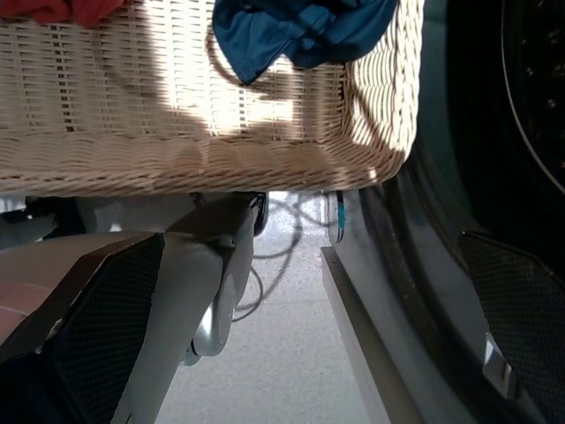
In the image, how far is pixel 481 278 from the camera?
93 millimetres

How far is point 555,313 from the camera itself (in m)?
0.07

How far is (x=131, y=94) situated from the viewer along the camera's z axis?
22.2 centimetres

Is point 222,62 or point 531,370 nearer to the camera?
point 531,370

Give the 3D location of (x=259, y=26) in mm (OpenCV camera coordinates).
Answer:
(-13, -110, 203)

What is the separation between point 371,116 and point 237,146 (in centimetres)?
9.0

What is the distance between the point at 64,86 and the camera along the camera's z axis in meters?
0.21

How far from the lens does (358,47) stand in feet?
0.63

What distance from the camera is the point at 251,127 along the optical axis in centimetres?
24.1

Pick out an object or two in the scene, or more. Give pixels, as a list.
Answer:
- navy garment (299, 31)

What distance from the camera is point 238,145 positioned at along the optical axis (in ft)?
0.78

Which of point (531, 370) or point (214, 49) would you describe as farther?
point (214, 49)

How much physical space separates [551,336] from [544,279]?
0.01 metres

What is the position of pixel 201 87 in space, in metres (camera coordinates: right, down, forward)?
(-0.052, -0.082, 0.227)

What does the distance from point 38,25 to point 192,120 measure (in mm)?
103

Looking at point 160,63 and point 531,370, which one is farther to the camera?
point 160,63

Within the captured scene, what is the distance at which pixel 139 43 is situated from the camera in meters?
0.21

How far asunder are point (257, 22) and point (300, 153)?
0.275 feet
